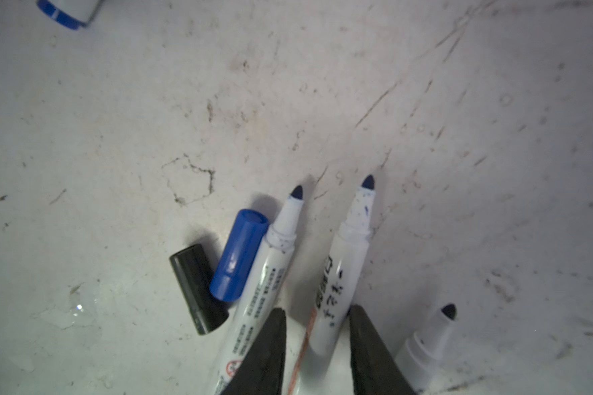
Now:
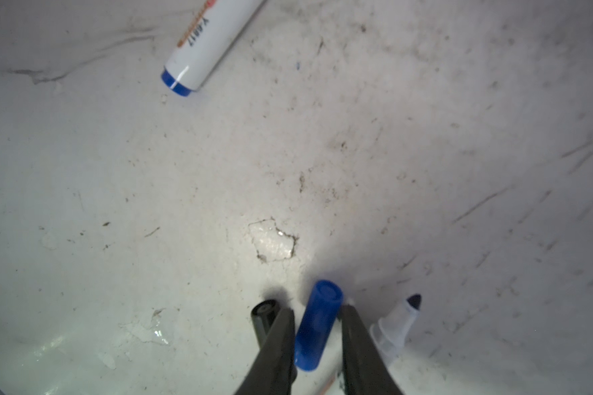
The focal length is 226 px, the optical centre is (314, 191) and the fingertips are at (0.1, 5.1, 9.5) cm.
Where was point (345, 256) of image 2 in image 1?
[263, 181]
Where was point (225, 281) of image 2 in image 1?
[145, 236]
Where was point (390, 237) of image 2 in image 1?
[301, 152]
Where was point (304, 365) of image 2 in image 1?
[225, 294]
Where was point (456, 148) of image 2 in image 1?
[347, 51]
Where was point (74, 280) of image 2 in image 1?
out of view
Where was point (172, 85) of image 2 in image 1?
[54, 14]
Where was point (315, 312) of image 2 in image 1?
[239, 238]
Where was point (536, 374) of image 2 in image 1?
[448, 263]
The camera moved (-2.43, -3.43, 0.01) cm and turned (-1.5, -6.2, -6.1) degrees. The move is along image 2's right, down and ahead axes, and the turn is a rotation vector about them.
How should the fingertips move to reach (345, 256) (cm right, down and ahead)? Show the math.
In image 1: (263, 181)
Lens distortion: small
Without the rotation = (263, 181) rotated by (1.5, 6.2, 6.1) degrees = (290, 171)
Shift in y = 171 - 256 = -85 px
Pixels from centre = 171 - 191 = -20 px
Depth = (focal length · move down - pixels from centre · move ahead) / shift = (226 · (-3.43) - (-20) · 0.01) / (-85) = (-775.18 - (-0.2)) / (-85) = -774.98 / (-85) = 9.1 cm
Right of the camera = (x - centre x) · depth / focal length = (345 - 314) · 9.1 / 226 = 1.2 cm
Down from the camera = (y - centre y) · depth / focal length = (256 - 191) · 9.1 / 226 = 2.6 cm
From the fingertips = (right, down, depth) - fingertips = (1.2, 2.6, 9.1) - (0.1, 5.1, 9.5) = (1.1, -2.5, -0.4) cm
Between the fingers? no
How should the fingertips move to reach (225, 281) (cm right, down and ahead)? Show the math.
In image 1: (145, 236)
Lens distortion: small
Without the rotation = (145, 236) rotated by (1.5, 6.2, 6.1) degrees = (178, 211)
Shift in y = 211 - 281 = -70 px
Pixels from centre = 211 - 191 = 20 px
Depth = (focal length · move down - pixels from centre · move ahead) / shift = (226 · (-3.43) - 20 · 0.01) / (-70) = (-775.18 - 0.2) / (-70) = -775.38 / (-70) = 11.1 cm
Right of the camera ≈ -4.4 cm
Down from the camera ≈ 4.2 cm
From the fingertips = (right, down, depth) - fingertips = (-4.4, 4.2, 11.1) - (0.1, 5.1, 9.5) = (-4.5, -0.9, 1.6) cm
Between the fingers? no
